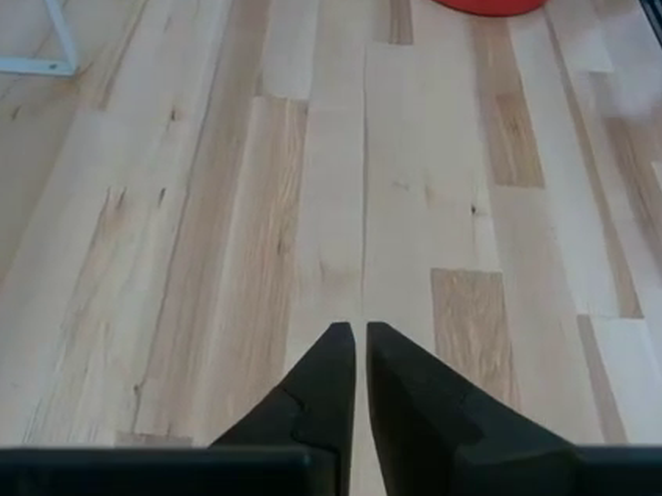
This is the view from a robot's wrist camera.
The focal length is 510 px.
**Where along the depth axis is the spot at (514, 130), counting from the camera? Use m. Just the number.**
0.405

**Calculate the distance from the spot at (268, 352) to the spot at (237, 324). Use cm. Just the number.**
2.6

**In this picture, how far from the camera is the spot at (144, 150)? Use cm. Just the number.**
36.5

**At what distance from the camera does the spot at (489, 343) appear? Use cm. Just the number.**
30.6

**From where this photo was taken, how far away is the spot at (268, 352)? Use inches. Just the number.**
11.5

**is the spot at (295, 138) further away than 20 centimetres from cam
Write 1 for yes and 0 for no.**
1

